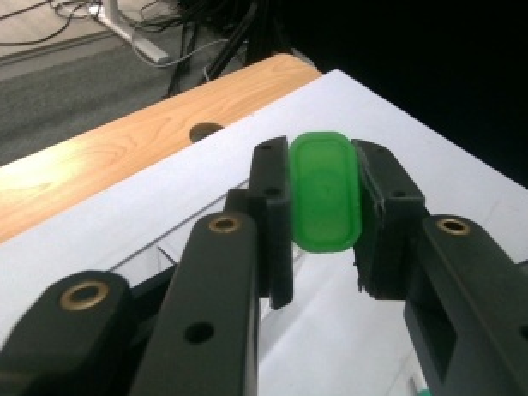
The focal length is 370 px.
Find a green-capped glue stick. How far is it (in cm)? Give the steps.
Location: (324, 191)
Endpoints: (325, 132), (325, 252)
Size in pixels = 252 - 132 = 120 px
Physical size ≈ 3.1 cm
Distance = focal length * physical size / size in pixels = 370 * 3.1 / 120 = 9.6 cm
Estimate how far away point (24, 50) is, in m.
1.422
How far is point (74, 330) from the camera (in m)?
0.054
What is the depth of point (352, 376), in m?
0.286
